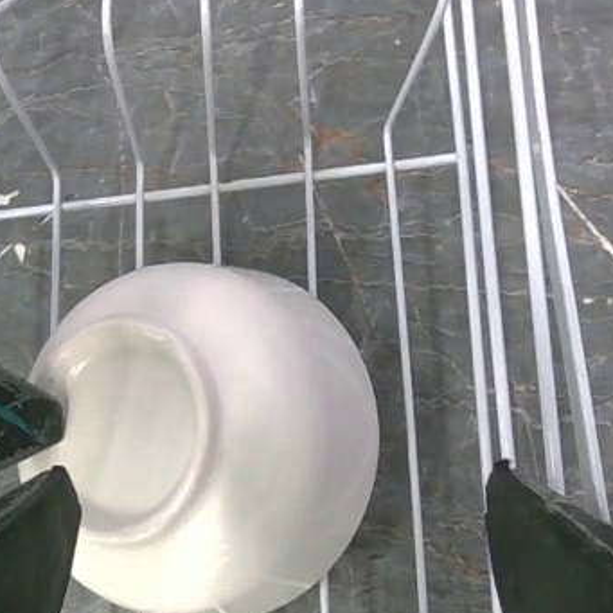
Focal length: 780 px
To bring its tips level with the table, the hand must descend 11.9 cm.
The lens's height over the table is 26.7 cm.
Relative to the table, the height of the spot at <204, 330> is 7.9 cm.
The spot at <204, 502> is 7.9 cm above the table.
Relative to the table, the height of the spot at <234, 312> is 7.4 cm.
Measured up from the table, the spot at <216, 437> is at 8.1 cm.
